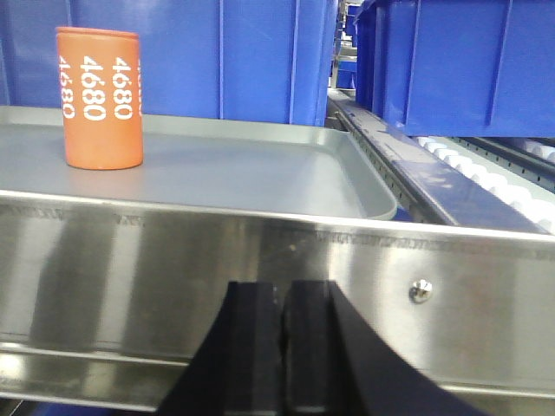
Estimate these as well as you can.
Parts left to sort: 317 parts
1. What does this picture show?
A small cylinder printed with numbers stands on a flat grey surface with a shiny metal side, with blue structures behind it and dark gripper fingers at the bottom.
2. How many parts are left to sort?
There are 317 parts left to sort.
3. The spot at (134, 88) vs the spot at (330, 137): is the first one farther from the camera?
no
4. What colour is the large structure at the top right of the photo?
Blue
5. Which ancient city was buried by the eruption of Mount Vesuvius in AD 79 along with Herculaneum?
Pompeii
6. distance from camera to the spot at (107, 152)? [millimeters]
approx. 264 millimeters
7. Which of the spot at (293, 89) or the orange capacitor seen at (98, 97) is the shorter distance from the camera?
the orange capacitor seen at (98, 97)
